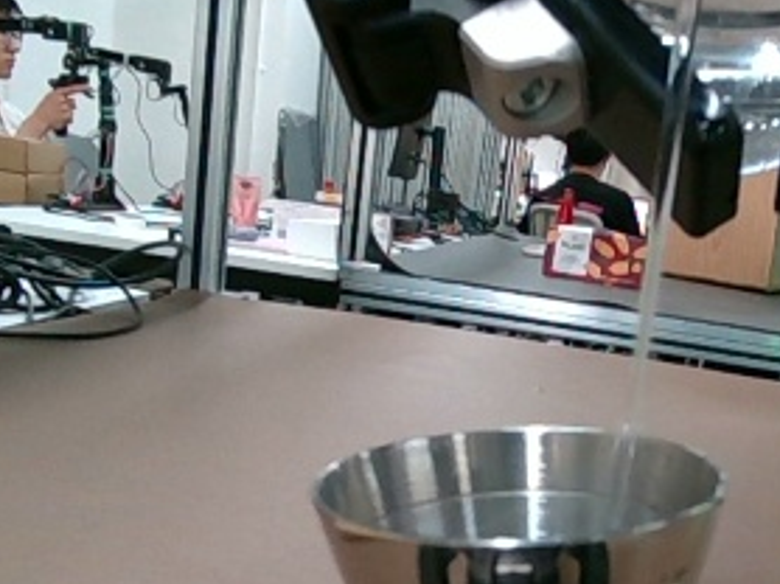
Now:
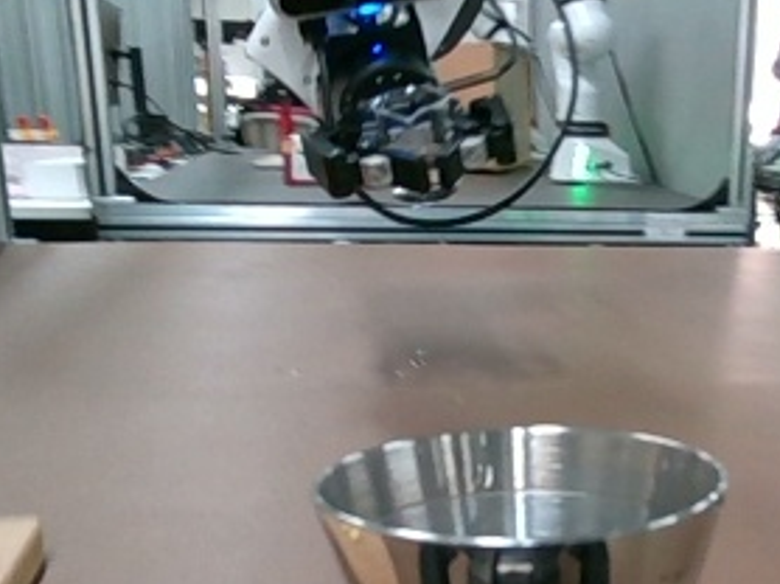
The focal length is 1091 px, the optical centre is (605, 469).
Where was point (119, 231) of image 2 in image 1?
[358, 298]
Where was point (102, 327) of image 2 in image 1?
[225, 409]
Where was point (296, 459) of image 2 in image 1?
out of view
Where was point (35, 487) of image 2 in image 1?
out of view
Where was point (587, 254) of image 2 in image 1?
out of view
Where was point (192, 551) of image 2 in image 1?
out of view
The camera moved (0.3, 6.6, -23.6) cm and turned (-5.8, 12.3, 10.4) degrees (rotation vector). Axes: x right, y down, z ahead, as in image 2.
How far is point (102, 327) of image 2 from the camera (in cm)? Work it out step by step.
Same point in image 1: (225, 409)
Lens distortion: small
Corrected for the turn = (225, 409) rotated by (5.8, -12.3, -10.4) degrees = (-83, 386)
Shift in x = -83 − 102 = -185 px
Pixels from centre = -83 − 605 = -688 px
Depth = (focal length × move right − pixels from centre × move ahead) / shift = (1091 × 0.3 − (-688) × (-23.6)) / (-185) = (327.3 − 16236.8) / (-185) = -15909.5 / (-185) = 86.0 cm
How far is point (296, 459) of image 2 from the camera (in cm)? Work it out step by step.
Same point in image 1: out of view, so can't triangulate
Depth ≈ 56.8 cm
